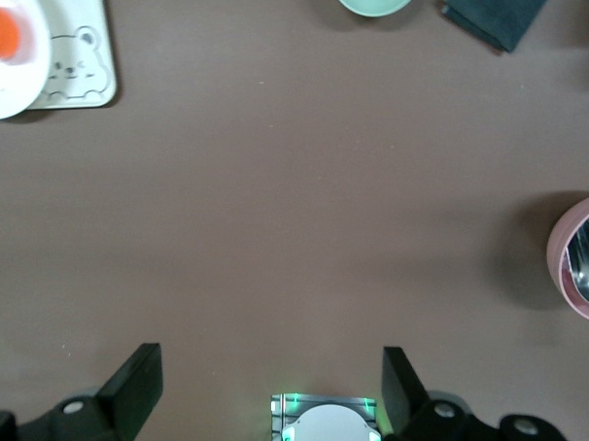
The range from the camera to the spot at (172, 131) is 0.58 m.
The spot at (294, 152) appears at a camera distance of 0.57 m.
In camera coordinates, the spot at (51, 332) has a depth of 0.70 m.
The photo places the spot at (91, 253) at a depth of 0.65 m.
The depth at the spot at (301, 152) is 0.57 m.
